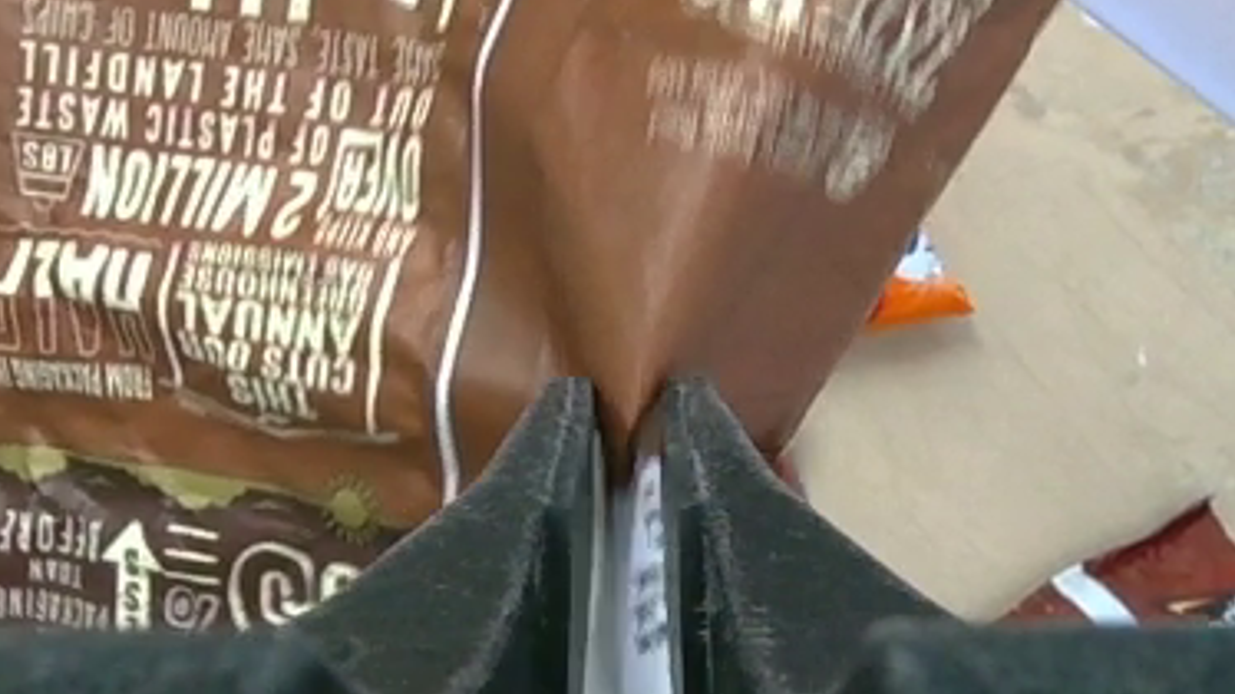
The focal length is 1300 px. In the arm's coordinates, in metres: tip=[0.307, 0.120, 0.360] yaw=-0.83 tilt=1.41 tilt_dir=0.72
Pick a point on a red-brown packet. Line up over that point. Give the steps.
Red-brown packet: at (1177, 576)
Going straight down, the gripper lands at: (626, 399)
Error right in the image ≈ 0.253 m
Error up in the image ≈ 0.081 m (measured parallel to the ground, though from here the point appears below the landing spot)
Image right, in the arm's axes = (cos(yaw), sin(yaw)) = (cos(-0.83), sin(-0.83)) = (0.675, -0.738)
Image up, in the arm's axes = (-sin(yaw), cos(yaw)) = (0.738, 0.675)
Move = error right × image right + error up × image up = 0.253 × (0.675, -0.738) + 0.081 × (0.738, 0.675) = (0.231, -0.132) m
New position = tip + move = (0.307, 0.120) + (0.231, -0.132) = (0.538, -0.012) m
Length of the move = √(0.231² + (-0.132)²) = 0.266 m
Lined up before moving (within 0.02 m)? 0.266 ≥ 0.02, so no
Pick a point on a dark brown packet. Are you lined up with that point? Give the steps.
Dark brown packet: at (434, 64)
Going straight down, the gripper lands at: (626, 399)
Error right in the image ≈ -0.025 m
Error up in the image ≈ 0.048 m
Image right, in the arm's axes = (cos(yaw), sin(yaw)) = (cos(-0.83), sin(-0.83)) = (0.675, -0.738)
Image up, in the arm's axes = (-sin(yaw), cos(yaw)) = (0.738, 0.675)
Move = error right × image right + error up × image up = -0.025 × (0.675, -0.738) + 0.048 × (0.738, 0.675) = (0.019, 0.051) m
New position = tip + move = (0.307, 0.120) + (0.019, 0.051) = (0.326, 0.171) m
Length of the move = √(0.019² + 0.051²) = 0.054 m
Lined up (within 0.02 m)? 0.054 ≥ 0.02, so no
